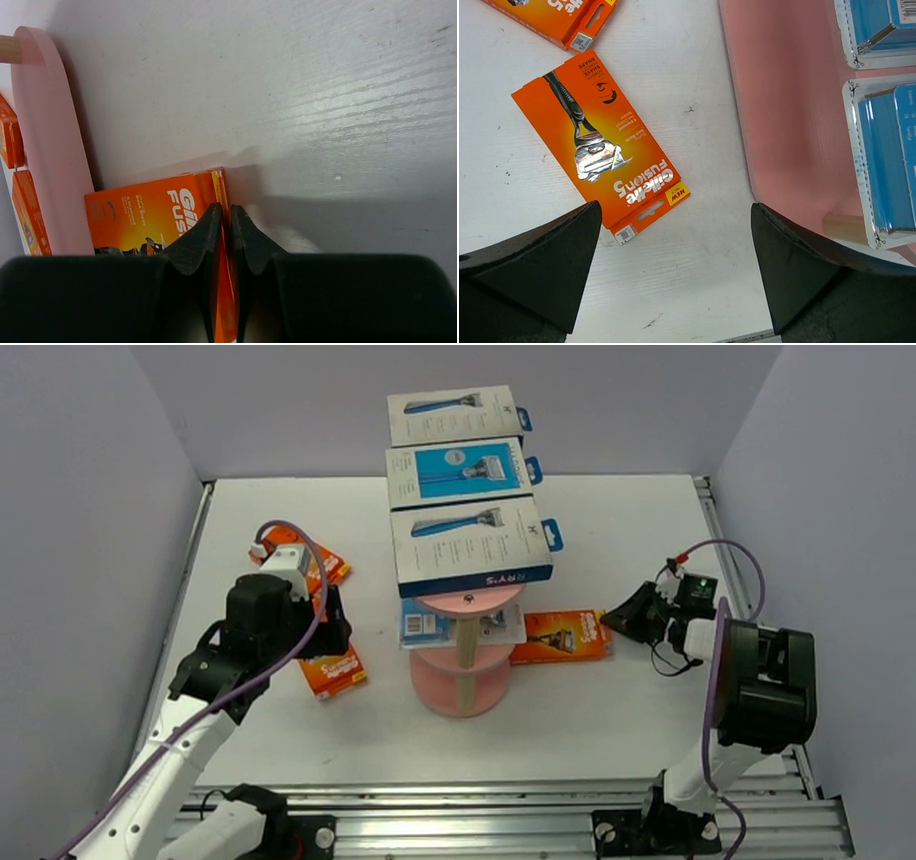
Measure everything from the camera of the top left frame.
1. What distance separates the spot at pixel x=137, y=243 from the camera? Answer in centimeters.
20.7 centimeters.
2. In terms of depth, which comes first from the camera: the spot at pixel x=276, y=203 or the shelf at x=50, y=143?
The spot at pixel x=276, y=203.
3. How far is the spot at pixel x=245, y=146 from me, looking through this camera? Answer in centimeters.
15.4 centimeters.
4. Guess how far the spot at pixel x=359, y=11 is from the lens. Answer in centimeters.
10.4 centimeters.
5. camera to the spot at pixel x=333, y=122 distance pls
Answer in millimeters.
118 millimeters.
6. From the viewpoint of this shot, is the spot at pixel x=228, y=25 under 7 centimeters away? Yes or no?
No.
